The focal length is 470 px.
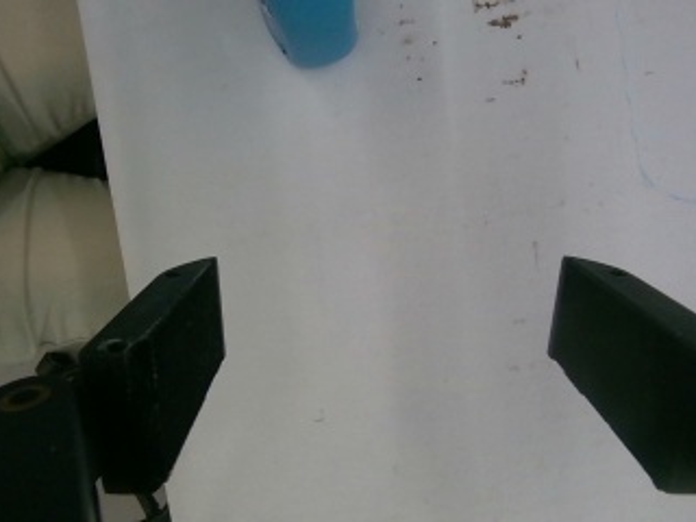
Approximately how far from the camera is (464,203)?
0.885ft

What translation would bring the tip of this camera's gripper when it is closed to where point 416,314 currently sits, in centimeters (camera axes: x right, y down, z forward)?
(3.2, 2.4, 16.1)

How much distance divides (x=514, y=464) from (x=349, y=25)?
257mm

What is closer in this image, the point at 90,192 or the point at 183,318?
the point at 183,318

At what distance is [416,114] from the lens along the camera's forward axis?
0.880ft

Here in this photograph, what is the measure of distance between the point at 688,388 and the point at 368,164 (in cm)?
21.9

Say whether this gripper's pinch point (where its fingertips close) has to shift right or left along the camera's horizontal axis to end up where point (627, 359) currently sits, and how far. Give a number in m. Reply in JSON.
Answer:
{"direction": "right", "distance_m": 0.040}

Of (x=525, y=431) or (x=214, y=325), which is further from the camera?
(x=525, y=431)

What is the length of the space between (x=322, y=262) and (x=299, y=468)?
4.86 inches

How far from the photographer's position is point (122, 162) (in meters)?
0.274

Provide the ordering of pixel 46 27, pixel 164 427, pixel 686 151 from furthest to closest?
pixel 46 27 → pixel 686 151 → pixel 164 427

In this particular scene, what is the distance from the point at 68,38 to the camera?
409 millimetres

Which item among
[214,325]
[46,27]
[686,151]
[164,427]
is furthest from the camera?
[46,27]

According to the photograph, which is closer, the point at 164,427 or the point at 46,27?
the point at 164,427

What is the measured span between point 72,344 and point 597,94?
47.8cm

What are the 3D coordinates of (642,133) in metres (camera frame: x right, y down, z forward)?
(0.165, -0.071, 0.265)

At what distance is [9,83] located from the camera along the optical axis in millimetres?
414

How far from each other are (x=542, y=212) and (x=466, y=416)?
12.5cm

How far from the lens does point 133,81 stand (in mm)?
272

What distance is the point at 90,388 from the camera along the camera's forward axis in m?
0.067

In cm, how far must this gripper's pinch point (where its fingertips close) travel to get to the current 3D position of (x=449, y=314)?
17.0

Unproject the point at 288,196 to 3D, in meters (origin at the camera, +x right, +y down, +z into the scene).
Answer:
(-0.034, -0.037, 0.273)

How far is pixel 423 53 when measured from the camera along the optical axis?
0.267 m

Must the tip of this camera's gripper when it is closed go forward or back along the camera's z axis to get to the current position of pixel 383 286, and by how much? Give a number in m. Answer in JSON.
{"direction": "forward", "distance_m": 0.161}

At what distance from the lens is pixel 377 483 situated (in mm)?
278

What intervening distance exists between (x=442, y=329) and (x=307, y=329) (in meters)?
0.078

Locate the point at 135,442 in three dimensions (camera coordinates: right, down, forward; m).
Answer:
(-0.031, 0.027, 0.069)
